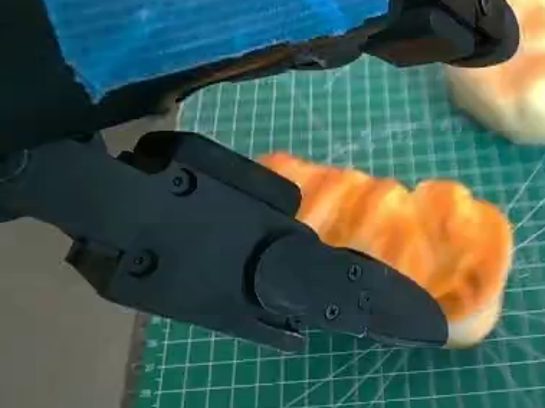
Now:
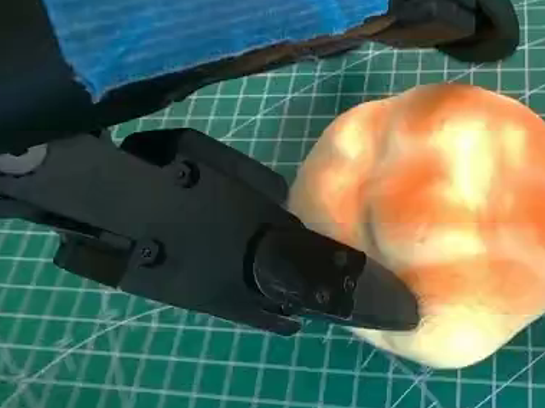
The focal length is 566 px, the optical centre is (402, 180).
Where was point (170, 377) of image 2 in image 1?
[394, 168]
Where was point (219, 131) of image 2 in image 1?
hidden
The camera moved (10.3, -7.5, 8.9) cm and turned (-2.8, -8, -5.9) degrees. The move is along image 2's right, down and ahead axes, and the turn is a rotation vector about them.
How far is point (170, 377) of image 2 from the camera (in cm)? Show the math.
In image 1: (394, 168)
Lens distortion: small
Corrected for the turn = (394, 168) rotated by (2.8, 8, 5.9) degrees = (476, 143)
Disparity in x = 476 - 170 = 306 px
Pixels from centre = 476 - 402 = 74 px
Depth = (focal length * move right - pixels from centre * move ahead) / disparity = (566 * 10.3 - 74 * 8.9) / 306 = (5829.8 - 658.6) / 306 = 5171.2 / 306 = 16.9 cm
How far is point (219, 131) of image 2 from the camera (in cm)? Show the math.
In image 1: hidden, so can't triangulate
Depth ≈ 20.9 cm
